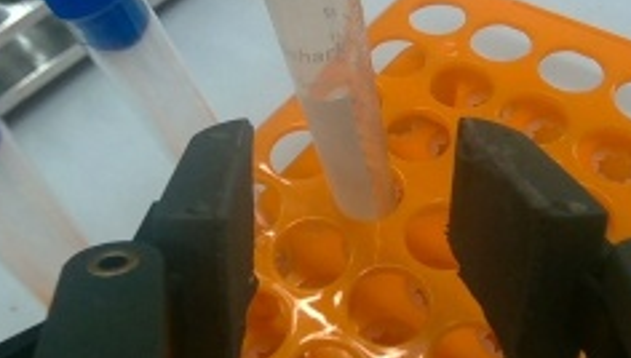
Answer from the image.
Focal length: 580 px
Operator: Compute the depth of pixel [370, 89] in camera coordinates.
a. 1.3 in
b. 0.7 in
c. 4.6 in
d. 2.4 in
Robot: c.
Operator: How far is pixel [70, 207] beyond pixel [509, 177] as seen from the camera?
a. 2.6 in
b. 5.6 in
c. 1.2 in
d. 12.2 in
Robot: b.
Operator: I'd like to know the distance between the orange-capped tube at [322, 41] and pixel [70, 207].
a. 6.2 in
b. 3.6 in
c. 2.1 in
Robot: a.
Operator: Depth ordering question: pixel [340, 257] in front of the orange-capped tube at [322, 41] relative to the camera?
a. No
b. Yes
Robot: a.
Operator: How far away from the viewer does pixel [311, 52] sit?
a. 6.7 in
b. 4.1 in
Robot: b.
